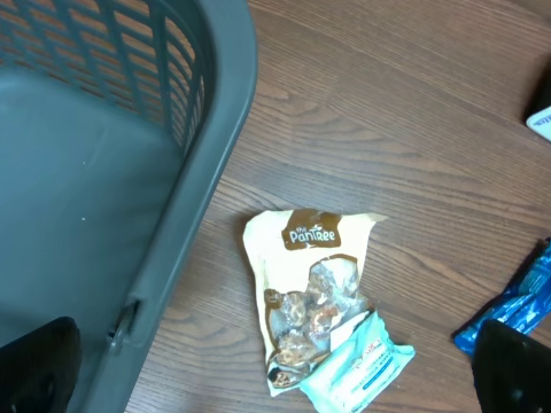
* **the surface at (199, 289) camera range (cm):** 42.1
* **3D dist the surface at (199, 289) to the surface at (74, 311) (cm):** 12.9
* **camera-to-surface at (445, 101) distance (cm):** 48.6
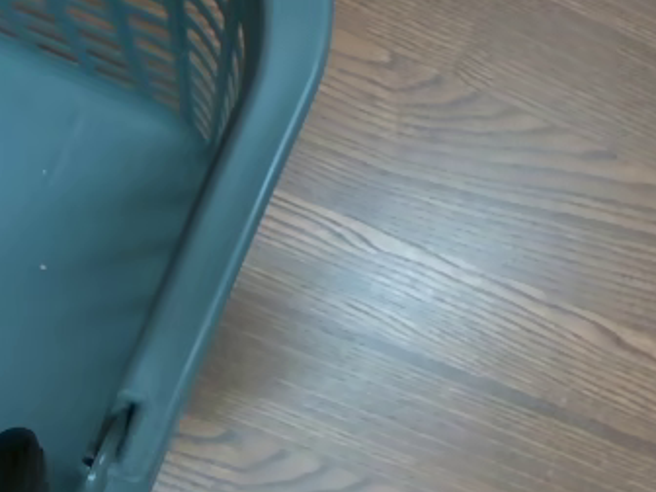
* **the surface at (619, 405) camera range (cm):** 45.2
* **3D dist the surface at (619, 405) to the surface at (498, 12) (cm):** 30.3
* **camera-to-surface at (280, 163) distance (cm):** 16.1
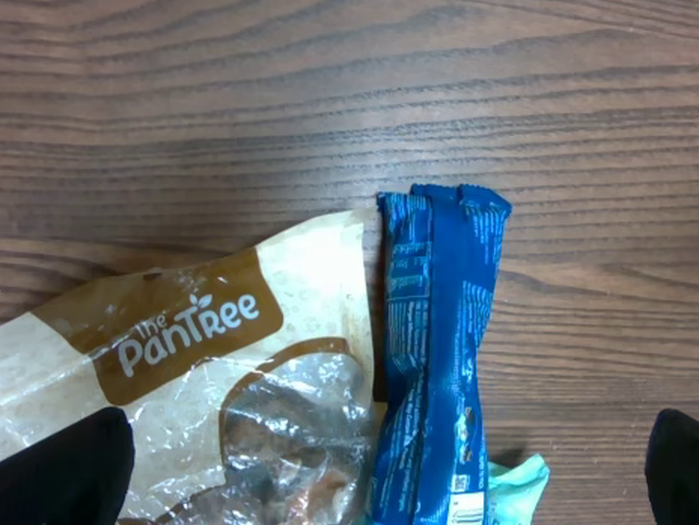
* **the surface at (122, 371) camera range (cm):** 18.2
* **3D dist the surface at (5, 65) to the surface at (122, 371) (cm):** 13.8
* **camera-to-surface at (321, 457) distance (cm):** 21.1
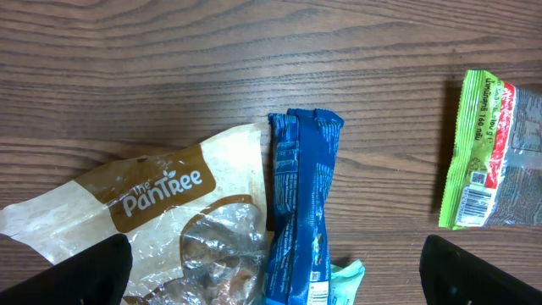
* **the surface at (255, 235) camera range (cm):** 21.1
* **3D dist the surface at (212, 111) to the surface at (122, 225) (cm):** 10.5
* **camera-to-surface at (362, 201) distance (cm):** 25.2
